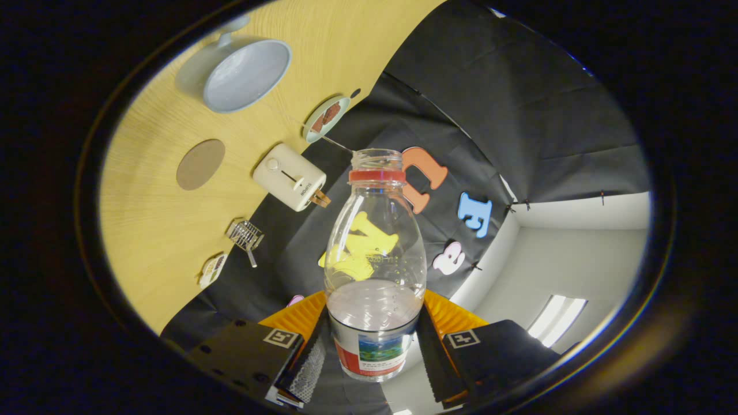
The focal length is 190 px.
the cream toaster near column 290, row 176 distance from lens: 16 in.
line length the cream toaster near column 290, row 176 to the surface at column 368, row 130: 21 in.
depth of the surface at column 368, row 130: 31 in.
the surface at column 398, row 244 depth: 4 in.
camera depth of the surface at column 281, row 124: 13 in.
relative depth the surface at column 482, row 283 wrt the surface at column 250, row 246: 39 in.
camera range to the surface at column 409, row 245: 4 in.
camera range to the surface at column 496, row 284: 62 in.
